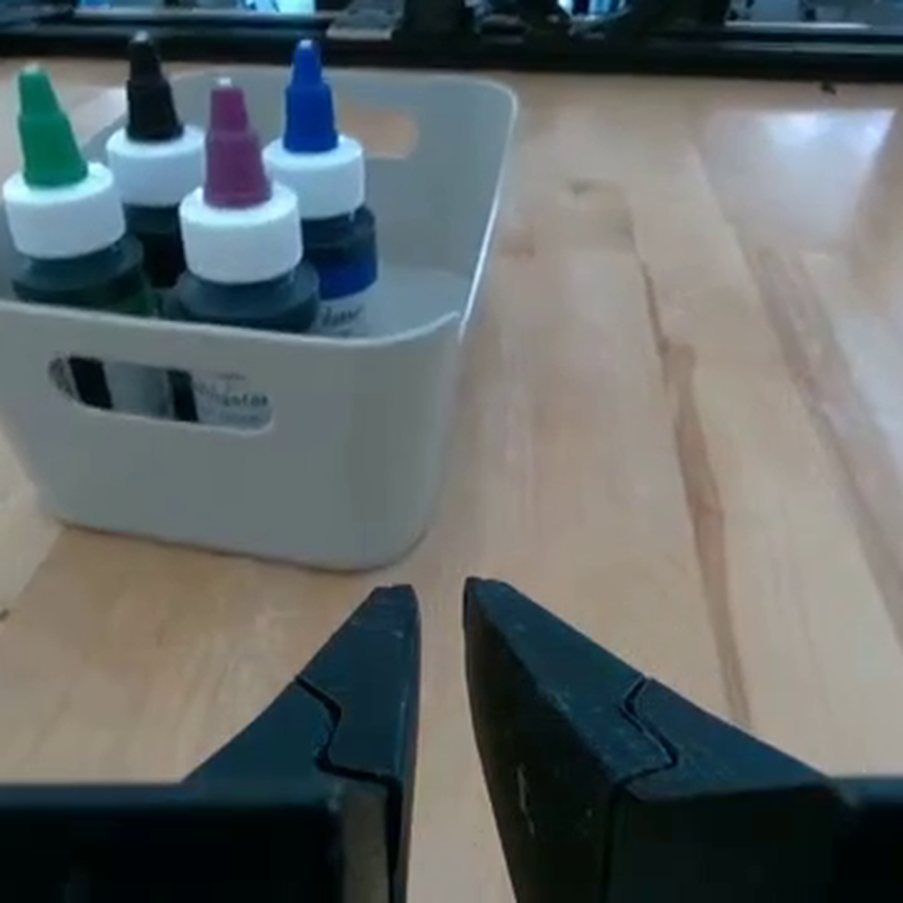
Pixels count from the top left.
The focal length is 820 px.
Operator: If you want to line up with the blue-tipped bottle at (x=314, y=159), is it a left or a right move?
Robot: I'd say left.
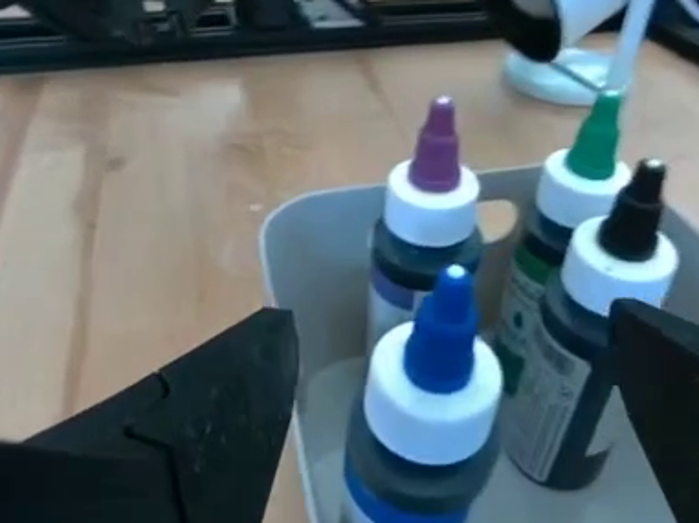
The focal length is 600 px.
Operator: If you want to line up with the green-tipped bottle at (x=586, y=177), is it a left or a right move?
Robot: I'd say right.
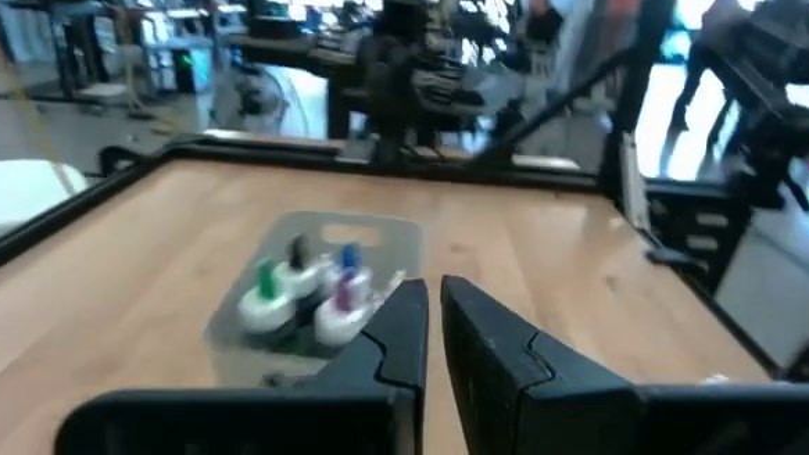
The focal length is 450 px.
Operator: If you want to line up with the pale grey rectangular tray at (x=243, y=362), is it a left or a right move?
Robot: I'd say left.
